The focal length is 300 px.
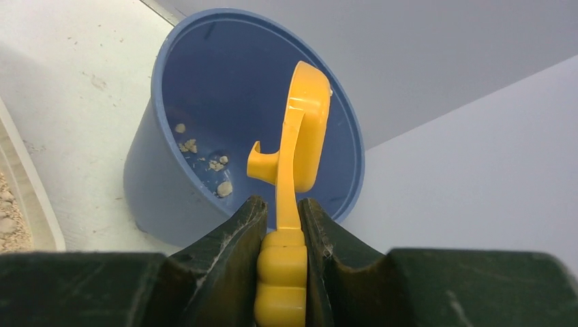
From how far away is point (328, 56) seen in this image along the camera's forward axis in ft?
1.953

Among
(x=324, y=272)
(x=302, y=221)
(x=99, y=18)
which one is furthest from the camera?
(x=99, y=18)

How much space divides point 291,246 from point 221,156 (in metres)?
0.444

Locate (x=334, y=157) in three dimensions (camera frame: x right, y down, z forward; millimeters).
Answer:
(60, -8, 373)

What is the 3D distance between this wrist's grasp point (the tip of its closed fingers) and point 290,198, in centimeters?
2.2

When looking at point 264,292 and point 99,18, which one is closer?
point 264,292

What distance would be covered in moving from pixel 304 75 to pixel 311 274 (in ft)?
0.504

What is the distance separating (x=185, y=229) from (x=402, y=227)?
0.408 metres

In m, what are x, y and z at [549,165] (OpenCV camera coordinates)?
(0.369, 0.004, 0.409)

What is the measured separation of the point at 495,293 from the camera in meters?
0.031

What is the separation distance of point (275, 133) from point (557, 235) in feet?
1.280

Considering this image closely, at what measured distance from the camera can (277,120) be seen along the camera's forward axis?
0.441 metres

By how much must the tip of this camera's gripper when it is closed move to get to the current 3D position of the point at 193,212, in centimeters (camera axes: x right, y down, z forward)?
(-7.7, 2.4, 10.3)

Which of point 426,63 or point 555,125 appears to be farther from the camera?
point 426,63

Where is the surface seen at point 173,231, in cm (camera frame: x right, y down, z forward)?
(-12.8, 7.8, 33.3)

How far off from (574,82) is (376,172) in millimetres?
362

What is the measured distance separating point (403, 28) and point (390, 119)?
8.42 inches

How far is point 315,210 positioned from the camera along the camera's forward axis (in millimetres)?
118

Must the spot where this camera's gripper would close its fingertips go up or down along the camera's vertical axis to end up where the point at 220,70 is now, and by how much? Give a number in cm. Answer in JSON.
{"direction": "up", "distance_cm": 13.7}

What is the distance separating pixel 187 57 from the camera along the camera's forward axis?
12.57 inches

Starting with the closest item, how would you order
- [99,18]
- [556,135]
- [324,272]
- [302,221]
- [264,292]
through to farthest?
[324,272], [264,292], [302,221], [556,135], [99,18]

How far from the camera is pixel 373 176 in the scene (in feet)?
2.257

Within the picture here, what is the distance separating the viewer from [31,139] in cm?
38.6

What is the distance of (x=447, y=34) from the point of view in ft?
1.620

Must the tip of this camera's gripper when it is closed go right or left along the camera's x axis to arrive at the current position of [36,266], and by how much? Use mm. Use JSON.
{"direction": "left", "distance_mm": 25}

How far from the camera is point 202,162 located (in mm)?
513

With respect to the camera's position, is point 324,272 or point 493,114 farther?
point 493,114
